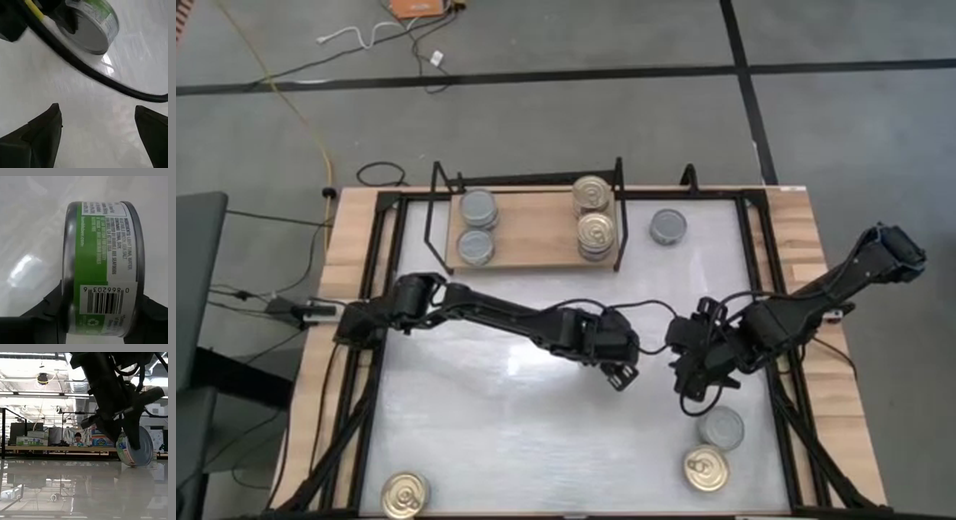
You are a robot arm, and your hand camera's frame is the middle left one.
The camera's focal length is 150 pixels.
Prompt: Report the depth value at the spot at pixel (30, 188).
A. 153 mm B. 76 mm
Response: A

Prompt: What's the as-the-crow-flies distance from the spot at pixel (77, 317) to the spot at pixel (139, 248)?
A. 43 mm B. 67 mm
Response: A

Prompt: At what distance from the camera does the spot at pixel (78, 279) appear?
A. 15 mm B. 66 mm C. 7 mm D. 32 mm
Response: B

